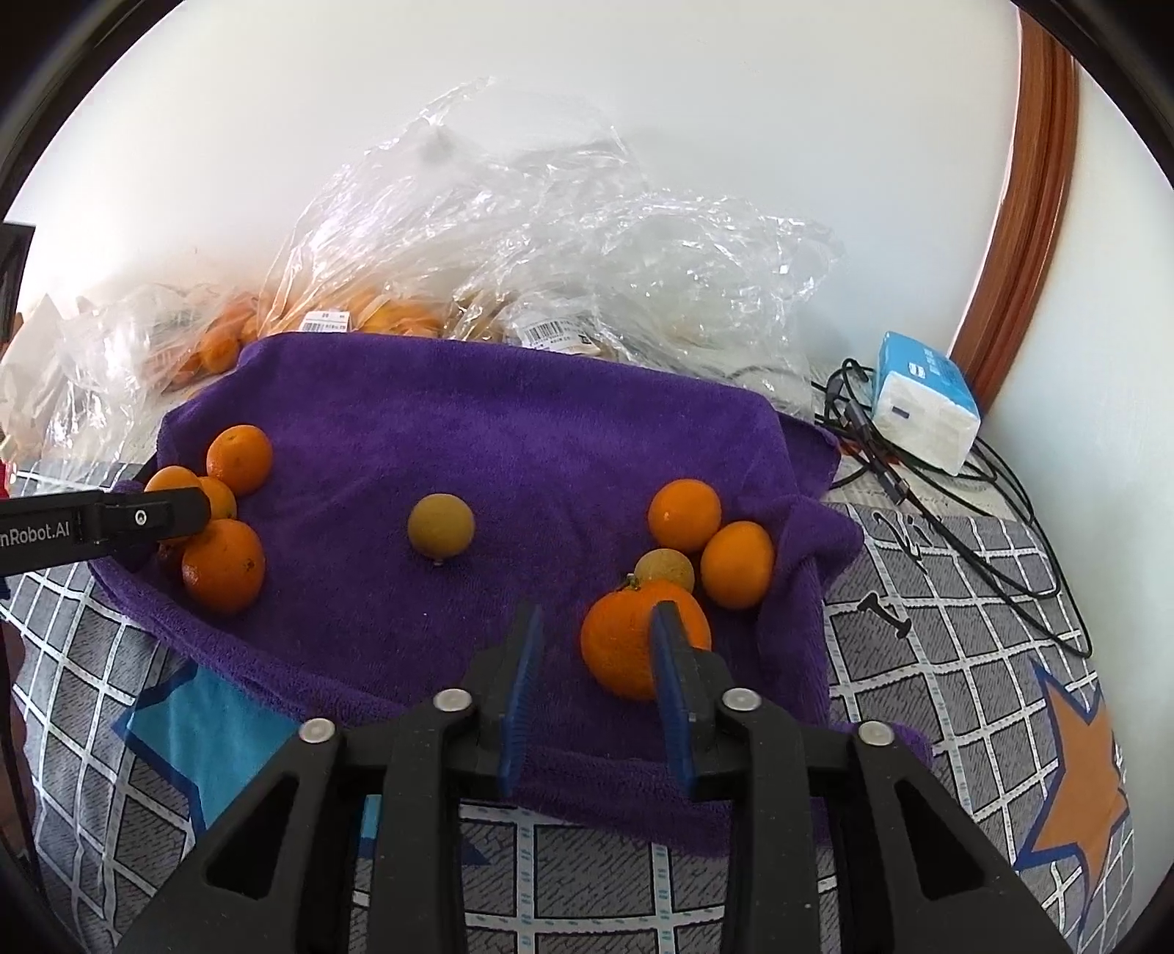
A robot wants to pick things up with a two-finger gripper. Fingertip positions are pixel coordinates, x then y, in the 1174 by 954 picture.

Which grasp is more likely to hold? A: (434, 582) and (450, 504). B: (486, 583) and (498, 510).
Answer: A

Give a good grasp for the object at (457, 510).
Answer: [[393, 556], [490, 524]]

